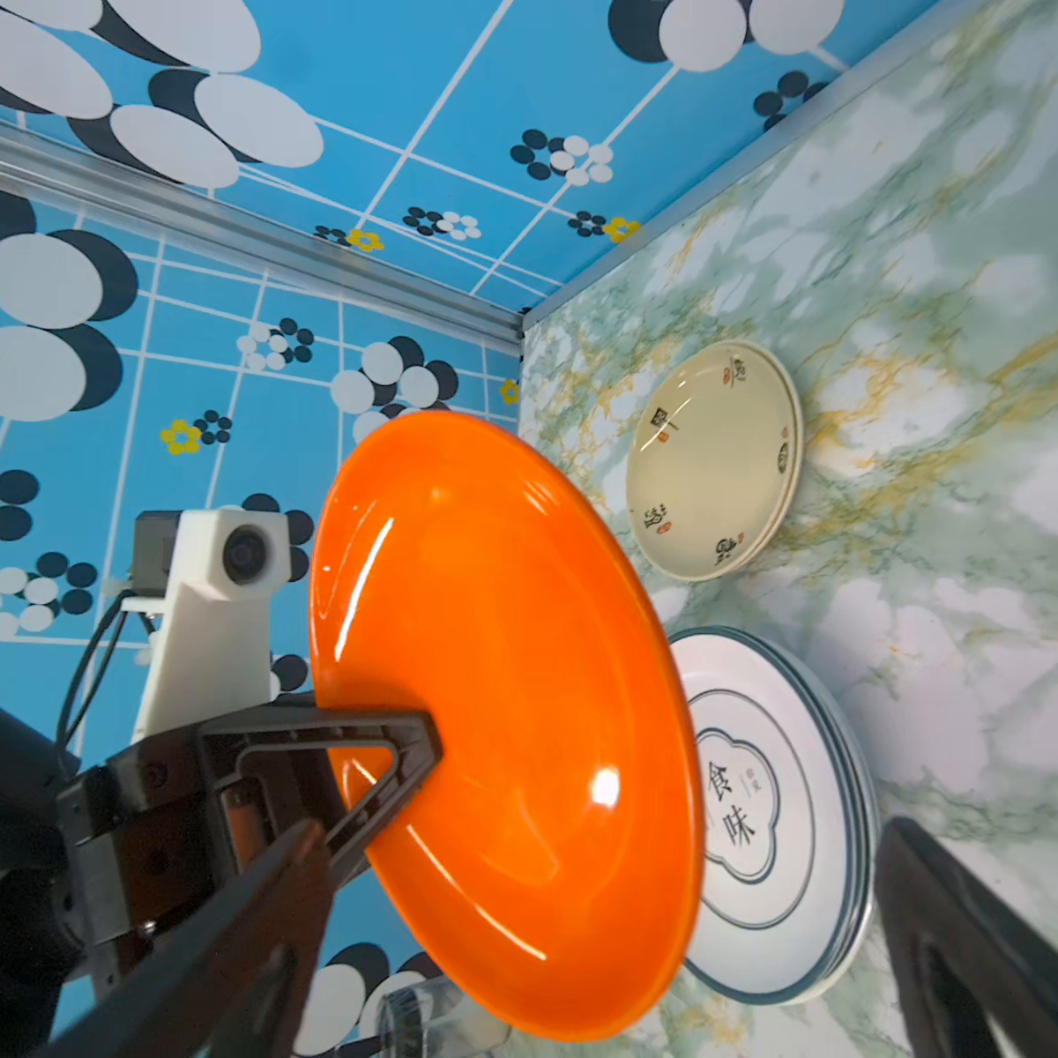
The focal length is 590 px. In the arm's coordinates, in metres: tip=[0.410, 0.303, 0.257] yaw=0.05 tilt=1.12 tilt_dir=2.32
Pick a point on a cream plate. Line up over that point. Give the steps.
Cream plate: pixel (708, 458)
Where the gripper would land: (707, 836)
Gap right in the image: about -0.167 m
Gap up in the image: about 0.177 m
Image right, in the arm's axes = (cos(yaw), sin(yaw)) = (cos(0.05), sin(0.05)) = (0.999, 0.050)
Image up, in the arm's axes = (-sin(yaw), cos(yaw)) = (-0.050, 0.999)
Move = gap right * image right + gap up * image up = -0.167 * (0.999, 0.050) + 0.177 * (-0.050, 0.999) = (-0.176, 0.168) m
New position = tip + move = (0.410, 0.303) + (-0.176, 0.168) = (0.234, 0.471) m
Distance to move = sqrt((-0.176)^2 + 0.168^2) = 0.243 m
Lined up before the move (within 0.02 m)? 0.243 >= 0.02, so no
